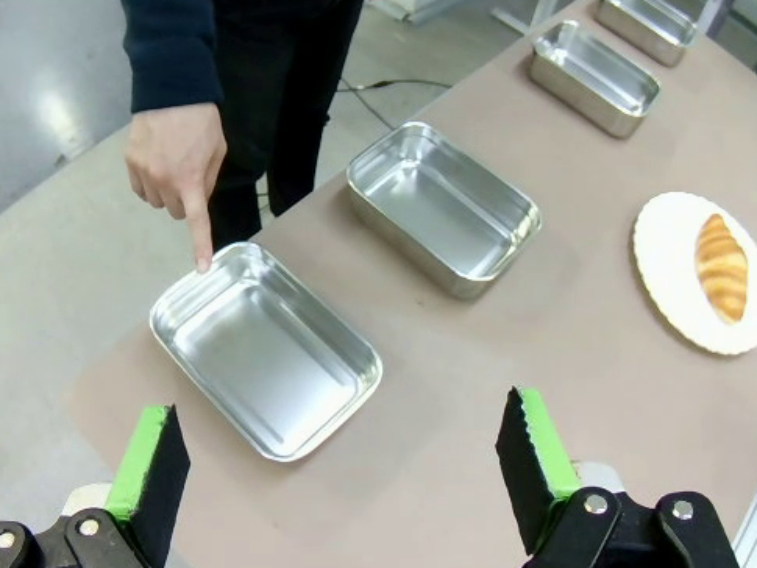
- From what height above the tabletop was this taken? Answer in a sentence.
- The camera is 487 mm above the tabletop.
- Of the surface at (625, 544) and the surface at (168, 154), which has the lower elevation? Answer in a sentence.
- Of the surface at (625, 544) and the surface at (168, 154), the surface at (168, 154) is lower.
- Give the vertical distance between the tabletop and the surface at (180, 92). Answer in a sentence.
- The surface at (180, 92) is 169 mm above the tabletop.
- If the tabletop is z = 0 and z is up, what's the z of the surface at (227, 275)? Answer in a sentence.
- Relative to the tabletop, the height of the surface at (227, 275) is 28 mm.
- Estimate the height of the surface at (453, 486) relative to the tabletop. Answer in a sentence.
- Relative to the tabletop, the height of the surface at (453, 486) is 0 mm.
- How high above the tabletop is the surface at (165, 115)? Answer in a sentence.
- The surface at (165, 115) is 157 mm above the tabletop.
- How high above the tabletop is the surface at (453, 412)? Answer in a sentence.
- Relative to the tabletop, the height of the surface at (453, 412) is 0 mm.
